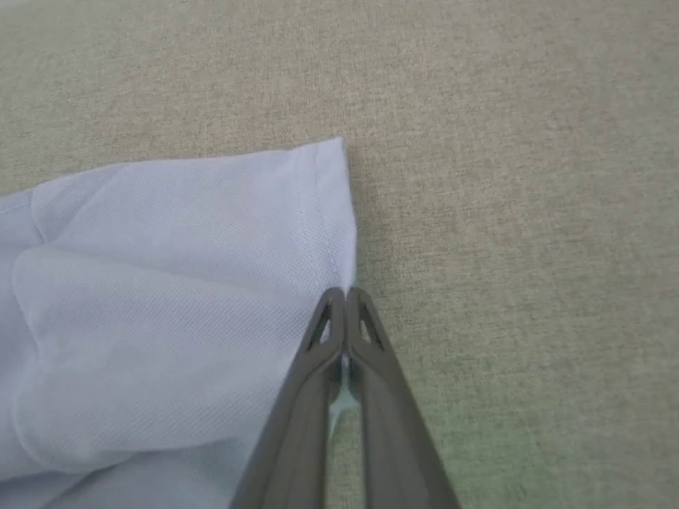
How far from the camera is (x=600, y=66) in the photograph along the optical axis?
137 mm

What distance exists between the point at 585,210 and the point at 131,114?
0.633 ft

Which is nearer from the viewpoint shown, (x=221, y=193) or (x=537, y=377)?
(x=537, y=377)

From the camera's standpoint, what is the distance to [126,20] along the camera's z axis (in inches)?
7.85

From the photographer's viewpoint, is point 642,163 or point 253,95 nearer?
point 642,163

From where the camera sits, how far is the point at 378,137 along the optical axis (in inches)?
5.39

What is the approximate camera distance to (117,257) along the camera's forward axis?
0.124 m

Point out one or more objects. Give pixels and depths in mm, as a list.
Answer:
- garment [144,304]: 113 mm

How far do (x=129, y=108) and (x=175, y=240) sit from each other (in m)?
0.087

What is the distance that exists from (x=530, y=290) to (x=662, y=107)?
0.313 feet

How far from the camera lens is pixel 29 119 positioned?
0.568 ft

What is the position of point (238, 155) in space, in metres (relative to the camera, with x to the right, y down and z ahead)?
(-0.039, -0.038, 0.135)

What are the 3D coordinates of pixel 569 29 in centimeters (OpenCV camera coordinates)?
(10.2, -10.0, 14.7)

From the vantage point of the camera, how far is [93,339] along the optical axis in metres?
0.113

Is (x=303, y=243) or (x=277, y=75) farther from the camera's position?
(x=277, y=75)

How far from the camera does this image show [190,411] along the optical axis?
0.327ft

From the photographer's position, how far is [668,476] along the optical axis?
3.35 inches

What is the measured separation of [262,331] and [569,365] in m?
0.091
